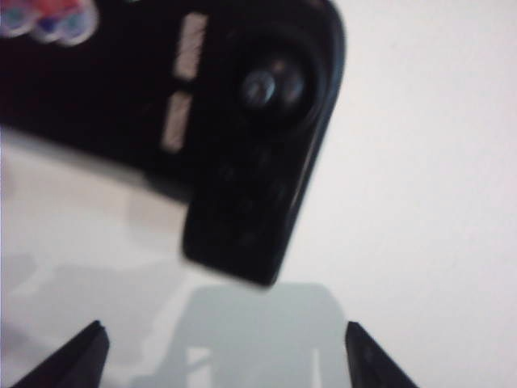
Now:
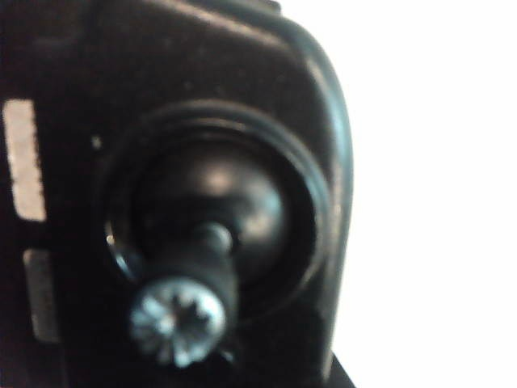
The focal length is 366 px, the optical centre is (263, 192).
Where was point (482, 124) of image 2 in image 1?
[439, 99]
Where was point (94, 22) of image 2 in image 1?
out of view
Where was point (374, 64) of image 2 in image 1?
[382, 49]
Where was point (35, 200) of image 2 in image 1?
[192, 71]
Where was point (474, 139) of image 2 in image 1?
[432, 107]
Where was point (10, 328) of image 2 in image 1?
[153, 140]
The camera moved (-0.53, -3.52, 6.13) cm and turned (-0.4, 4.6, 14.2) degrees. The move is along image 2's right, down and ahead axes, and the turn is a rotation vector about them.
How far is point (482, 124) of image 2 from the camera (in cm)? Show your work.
Same point in image 1: (439, 99)
Lens distortion: small
Corrected for the turn = (439, 99) rotated by (0.4, -4.6, -14.2) degrees = (377, 64)
Shift in x = 377 - 482 = -105 px
Pixels from centre = 377 - 263 = 114 px
Depth = (focal length * move right - pixels from centre * move ahead) / shift = (366 * (-0.53) - 114 * 6.13) / (-105) = (-193.98 - 698.82) / (-105) = -892.8 / (-105) = 8.5 cm
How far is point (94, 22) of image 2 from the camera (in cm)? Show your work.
Same point in image 1: out of view, so can't triangulate
Depth by eye: about 5.2 cm
